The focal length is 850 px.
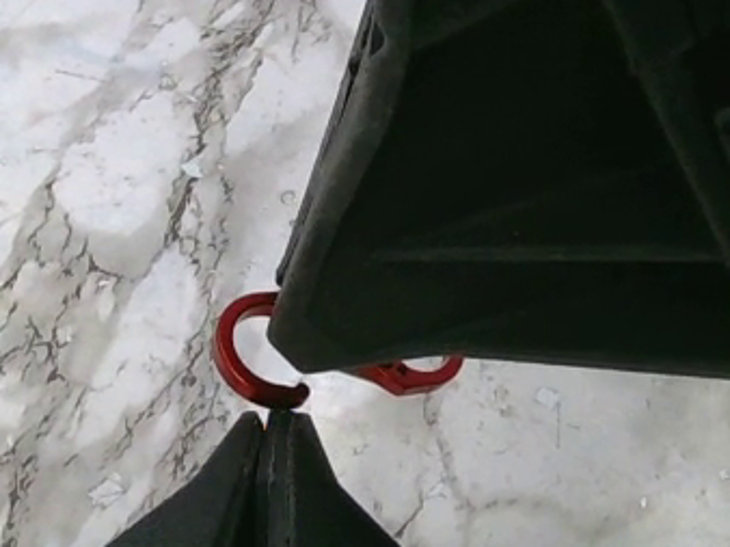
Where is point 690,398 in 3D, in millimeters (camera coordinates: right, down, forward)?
(105, 41, 279)

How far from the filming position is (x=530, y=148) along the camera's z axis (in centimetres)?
9.9

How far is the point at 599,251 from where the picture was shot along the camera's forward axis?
102mm

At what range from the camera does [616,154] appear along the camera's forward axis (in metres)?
0.098

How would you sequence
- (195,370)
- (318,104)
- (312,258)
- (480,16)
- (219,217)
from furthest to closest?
(318,104) → (219,217) → (195,370) → (312,258) → (480,16)

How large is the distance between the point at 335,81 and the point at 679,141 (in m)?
0.270

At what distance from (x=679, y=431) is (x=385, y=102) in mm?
219

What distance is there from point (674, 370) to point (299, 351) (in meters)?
0.059

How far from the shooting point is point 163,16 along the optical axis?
0.350m

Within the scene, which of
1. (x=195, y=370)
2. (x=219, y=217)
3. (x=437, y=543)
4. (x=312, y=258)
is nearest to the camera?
(x=312, y=258)

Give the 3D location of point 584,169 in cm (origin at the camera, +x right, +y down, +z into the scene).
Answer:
(2.5, -1.2, 10.1)

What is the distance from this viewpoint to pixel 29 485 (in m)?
0.246

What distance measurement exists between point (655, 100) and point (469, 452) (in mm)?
201

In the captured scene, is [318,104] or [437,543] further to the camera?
[318,104]

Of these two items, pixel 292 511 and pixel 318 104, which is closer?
pixel 292 511

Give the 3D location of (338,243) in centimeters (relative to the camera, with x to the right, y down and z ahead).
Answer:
(-0.4, -0.4, 11.8)

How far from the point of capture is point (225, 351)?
0.469ft

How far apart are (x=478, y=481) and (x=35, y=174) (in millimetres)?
190

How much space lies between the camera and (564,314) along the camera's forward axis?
0.391 ft

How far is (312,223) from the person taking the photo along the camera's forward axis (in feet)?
0.389

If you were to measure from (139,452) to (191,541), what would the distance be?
179mm

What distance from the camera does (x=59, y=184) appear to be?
0.303m

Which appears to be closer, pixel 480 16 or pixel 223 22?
pixel 480 16
